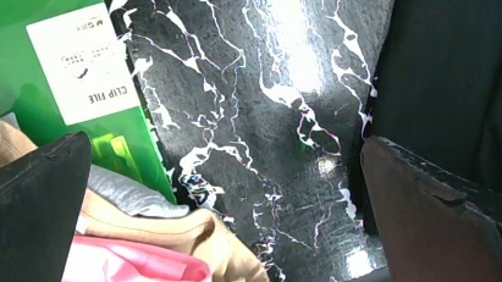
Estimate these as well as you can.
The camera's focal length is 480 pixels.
Operator: When the green packet at column 33, row 51 is dragged toward the photo's centre, which side of it trails, left or right?
Robot: Left
Operator: Pushing the green packet at column 33, row 51 from its right side in the image, would it travel toward the edge or the middle of the photo?
Robot: The edge
